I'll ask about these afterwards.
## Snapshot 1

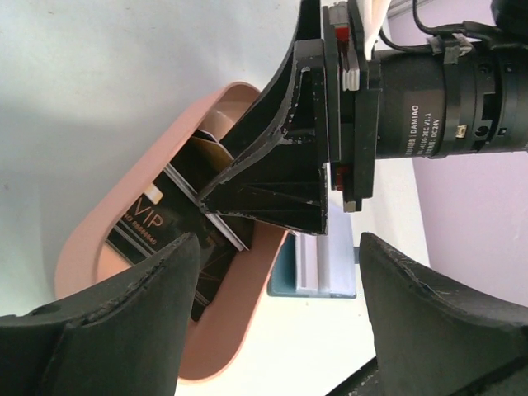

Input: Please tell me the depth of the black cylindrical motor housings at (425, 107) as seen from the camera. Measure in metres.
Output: 0.158m
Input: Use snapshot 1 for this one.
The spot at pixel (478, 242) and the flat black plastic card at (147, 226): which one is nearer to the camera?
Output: The flat black plastic card at (147, 226)
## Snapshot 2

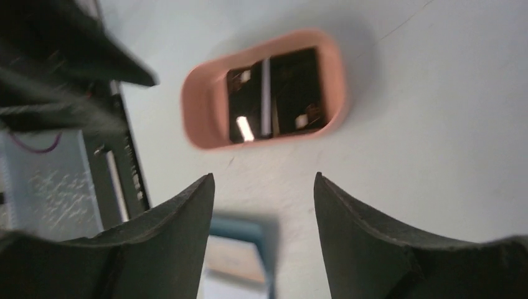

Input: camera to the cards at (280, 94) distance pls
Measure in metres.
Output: 0.292m
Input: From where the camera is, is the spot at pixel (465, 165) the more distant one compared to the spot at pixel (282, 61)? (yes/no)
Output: No
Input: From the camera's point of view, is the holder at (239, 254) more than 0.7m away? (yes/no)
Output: No
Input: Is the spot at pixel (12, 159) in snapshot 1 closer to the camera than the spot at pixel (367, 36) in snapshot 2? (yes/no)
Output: Yes
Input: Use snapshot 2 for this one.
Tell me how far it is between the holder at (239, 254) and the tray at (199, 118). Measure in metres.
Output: 0.170m
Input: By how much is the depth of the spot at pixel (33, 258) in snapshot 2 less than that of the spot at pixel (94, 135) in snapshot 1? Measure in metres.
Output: 0.161m
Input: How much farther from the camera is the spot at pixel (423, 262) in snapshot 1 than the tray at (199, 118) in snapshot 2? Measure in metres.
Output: 0.362m
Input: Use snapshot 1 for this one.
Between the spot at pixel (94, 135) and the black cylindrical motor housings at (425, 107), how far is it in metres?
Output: 0.172m
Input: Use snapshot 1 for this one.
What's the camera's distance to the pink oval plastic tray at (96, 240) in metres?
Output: 0.149m
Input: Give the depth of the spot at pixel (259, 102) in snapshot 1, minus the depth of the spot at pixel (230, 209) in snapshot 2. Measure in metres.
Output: -0.124m
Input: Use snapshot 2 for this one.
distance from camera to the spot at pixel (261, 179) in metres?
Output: 0.319m
